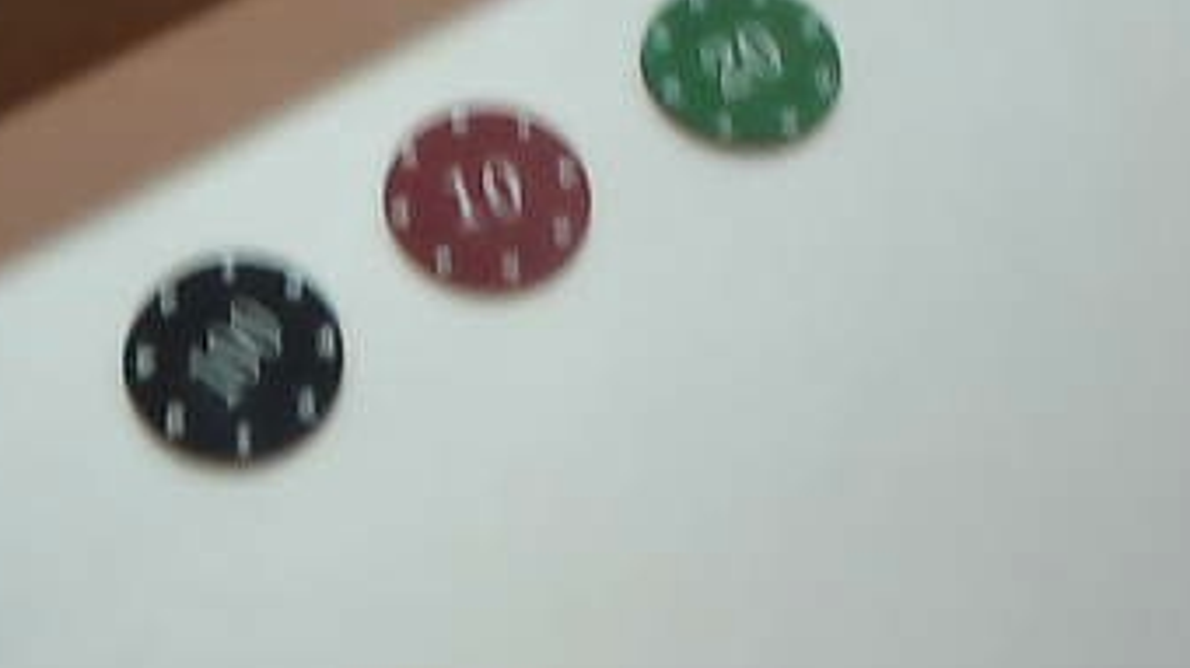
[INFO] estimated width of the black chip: 0.038m
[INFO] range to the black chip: 0.278m
